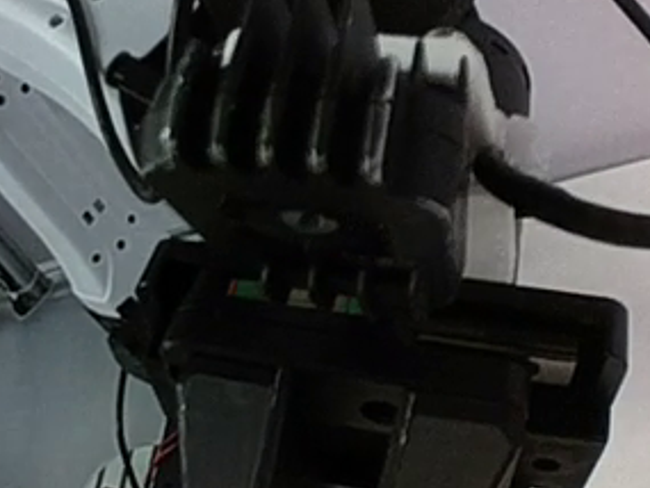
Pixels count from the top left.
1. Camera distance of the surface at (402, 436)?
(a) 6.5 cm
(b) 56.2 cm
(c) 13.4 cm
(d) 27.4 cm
(c)
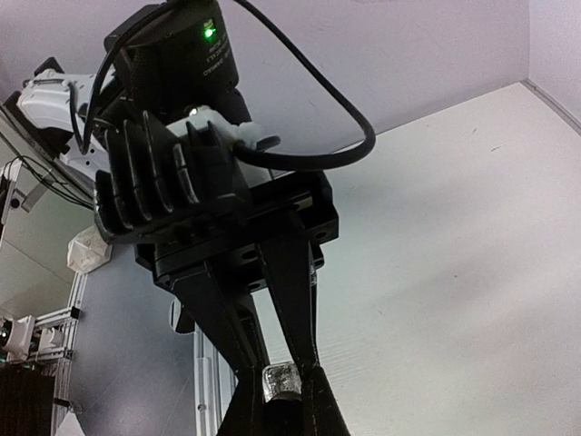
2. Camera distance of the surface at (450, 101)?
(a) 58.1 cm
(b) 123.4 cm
(a)
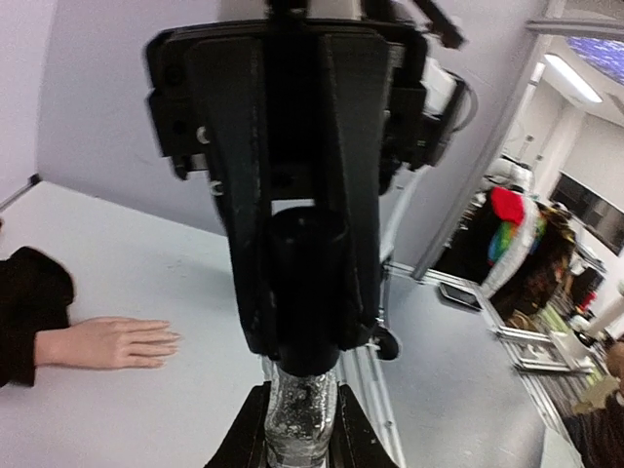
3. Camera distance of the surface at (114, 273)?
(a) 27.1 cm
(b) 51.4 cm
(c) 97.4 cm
(b)
